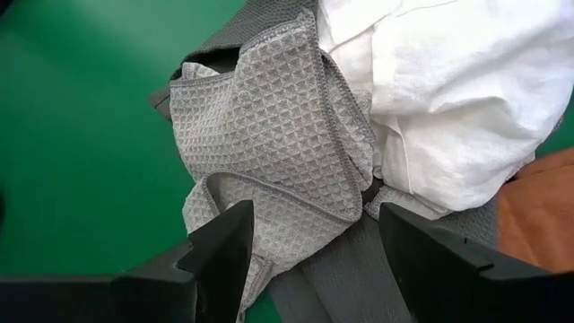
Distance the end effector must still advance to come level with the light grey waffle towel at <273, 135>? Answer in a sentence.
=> The approach-axis offset between the TCP and the light grey waffle towel at <273, 135> is 8.2 cm.
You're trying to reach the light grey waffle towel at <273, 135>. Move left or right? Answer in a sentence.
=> Relative to my fingers, the light grey waffle towel at <273, 135> is on my left.
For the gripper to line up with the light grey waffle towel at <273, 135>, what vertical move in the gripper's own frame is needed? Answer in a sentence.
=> Looking through the wrist camera, the vertical separation between the gripper's forward line and the light grey waffle towel at <273, 135> is 0.8 cm up.
